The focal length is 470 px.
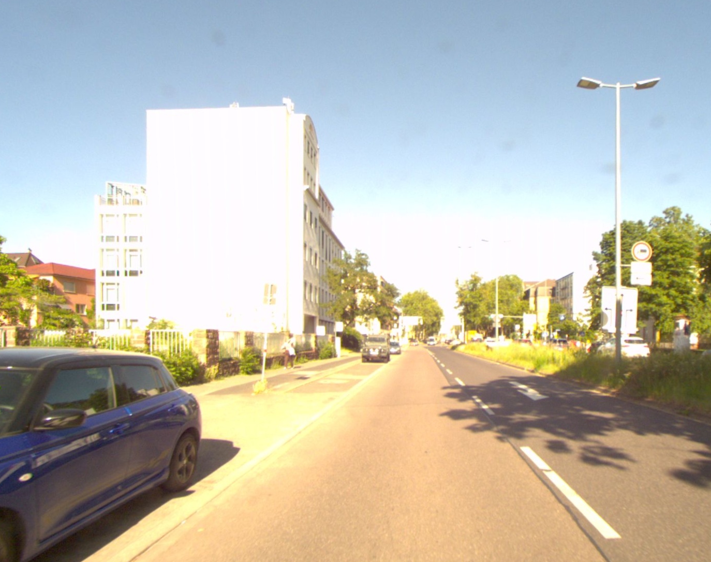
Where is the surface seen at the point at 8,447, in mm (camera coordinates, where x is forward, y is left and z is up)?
(3144, 2131, -1059)

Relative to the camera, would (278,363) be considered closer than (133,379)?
No

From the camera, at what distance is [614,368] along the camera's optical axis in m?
12.5

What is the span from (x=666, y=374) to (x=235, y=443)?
9394mm

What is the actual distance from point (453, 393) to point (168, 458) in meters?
9.77

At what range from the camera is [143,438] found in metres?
4.43

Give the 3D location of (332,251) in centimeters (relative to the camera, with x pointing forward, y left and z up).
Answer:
(6590, 260, 370)

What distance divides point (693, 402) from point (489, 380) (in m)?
8.69

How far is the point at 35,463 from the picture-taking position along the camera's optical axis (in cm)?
328

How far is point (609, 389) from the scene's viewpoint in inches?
457

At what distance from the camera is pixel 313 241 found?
1911 inches

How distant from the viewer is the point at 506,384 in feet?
49.1

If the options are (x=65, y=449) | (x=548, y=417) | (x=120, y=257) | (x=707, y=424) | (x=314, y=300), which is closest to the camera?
(x=65, y=449)

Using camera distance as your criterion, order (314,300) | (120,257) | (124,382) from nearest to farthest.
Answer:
(124,382) → (314,300) → (120,257)

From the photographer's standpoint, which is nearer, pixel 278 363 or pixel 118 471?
pixel 118 471

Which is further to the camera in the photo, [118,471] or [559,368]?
[559,368]

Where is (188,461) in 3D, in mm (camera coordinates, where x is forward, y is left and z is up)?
(5165, 1771, -1969)

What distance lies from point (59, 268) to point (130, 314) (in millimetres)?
33087

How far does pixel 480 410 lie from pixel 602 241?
57763 mm

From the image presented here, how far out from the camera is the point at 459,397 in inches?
484

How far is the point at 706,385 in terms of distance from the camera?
889cm

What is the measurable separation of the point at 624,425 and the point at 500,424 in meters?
2.21

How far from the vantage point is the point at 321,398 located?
44.4ft
